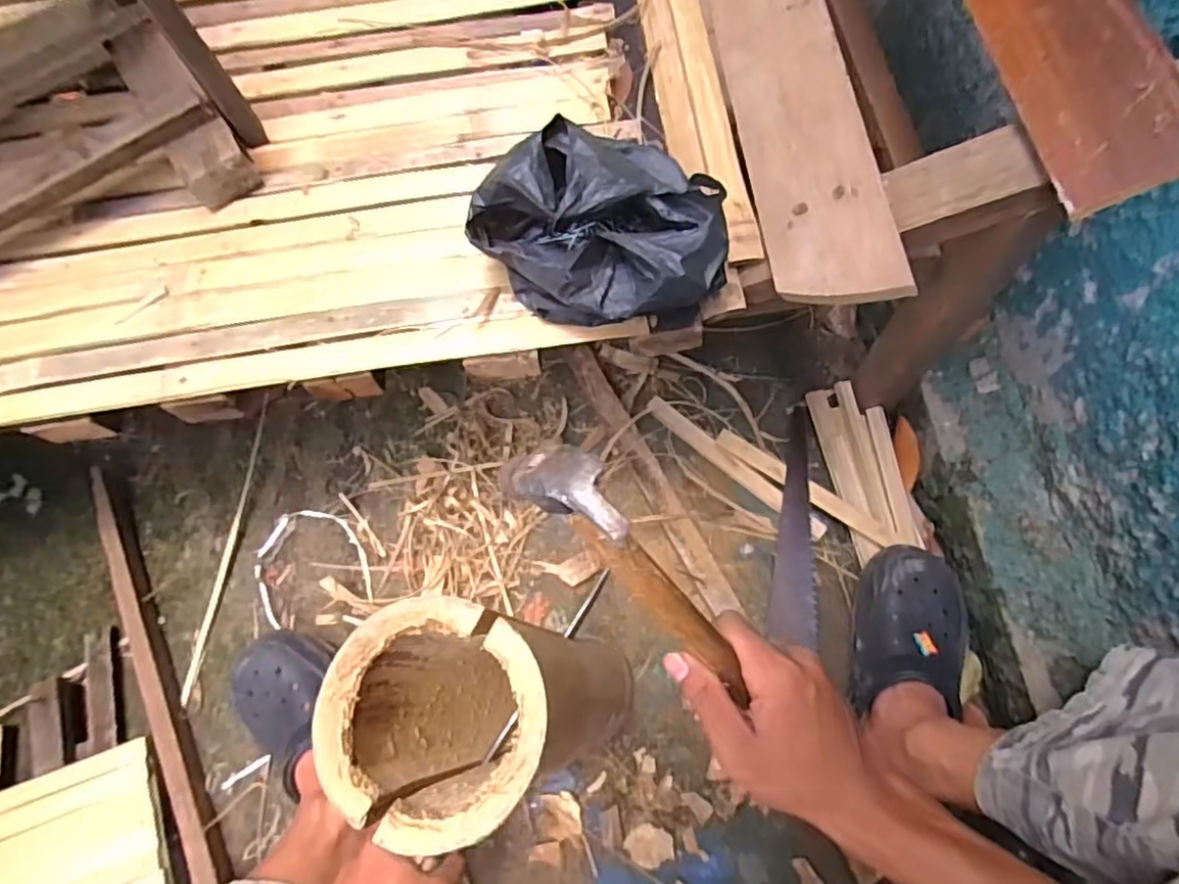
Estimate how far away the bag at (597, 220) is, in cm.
56.9
